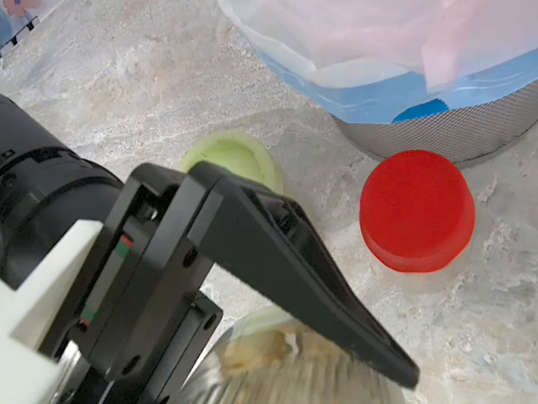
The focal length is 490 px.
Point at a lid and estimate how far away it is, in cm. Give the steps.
Position in the image: (417, 197)
Endpoints: (360, 211), (475, 211)
Size in the image = 475 - 360 = 115 px
Real size: about 6.9 cm
Distance from the camera = focal length * real size / size in the image = 490 * 6.9 / 115 = 29.4 cm
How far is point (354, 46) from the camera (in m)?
0.220
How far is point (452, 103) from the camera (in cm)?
24.6
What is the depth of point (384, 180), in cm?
30.9
